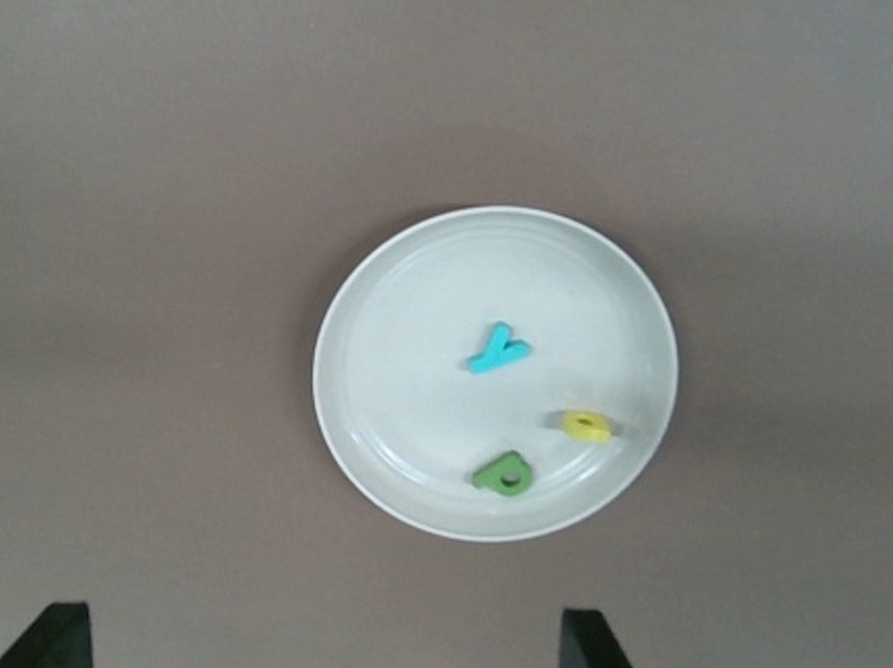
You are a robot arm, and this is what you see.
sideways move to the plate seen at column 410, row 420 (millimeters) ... right: 28
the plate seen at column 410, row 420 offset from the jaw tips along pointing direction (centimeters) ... 30
